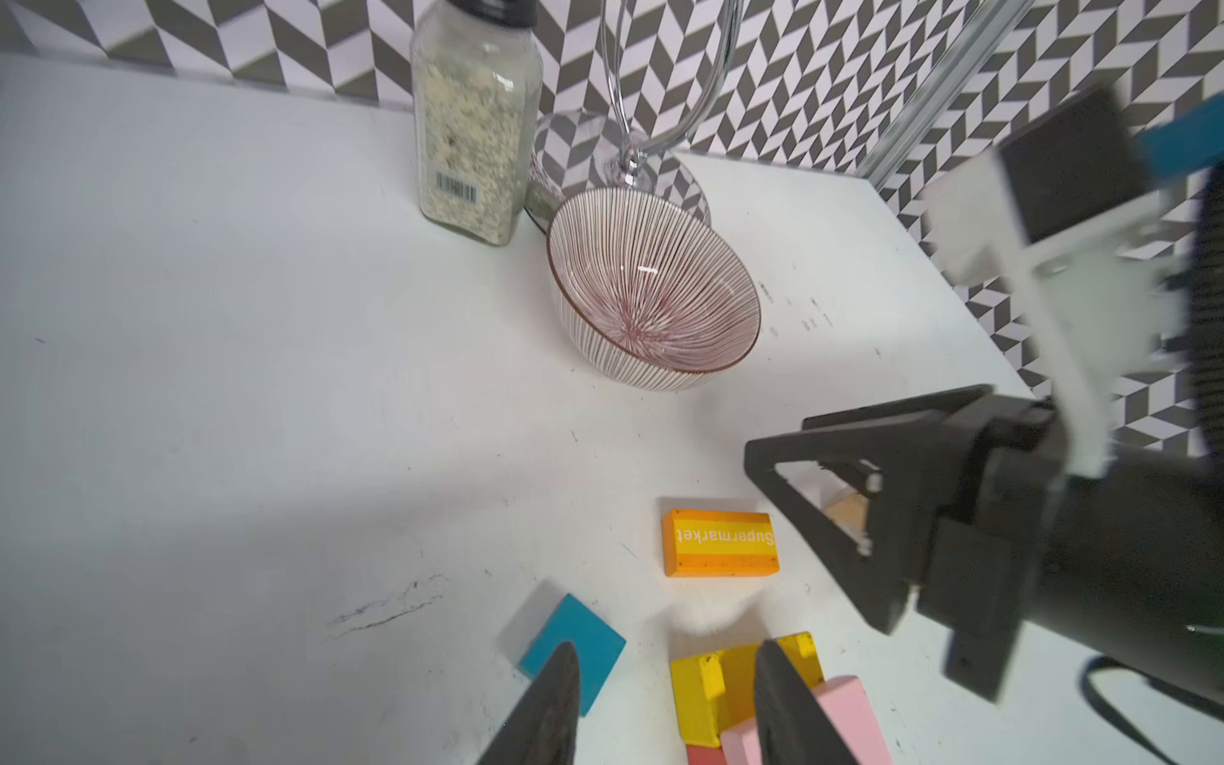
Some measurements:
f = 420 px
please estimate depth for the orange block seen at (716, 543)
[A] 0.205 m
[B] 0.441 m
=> [A]
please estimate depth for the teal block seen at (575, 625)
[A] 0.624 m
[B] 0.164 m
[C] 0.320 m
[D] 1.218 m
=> [B]
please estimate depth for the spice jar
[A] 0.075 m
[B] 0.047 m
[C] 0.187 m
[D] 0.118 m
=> [C]
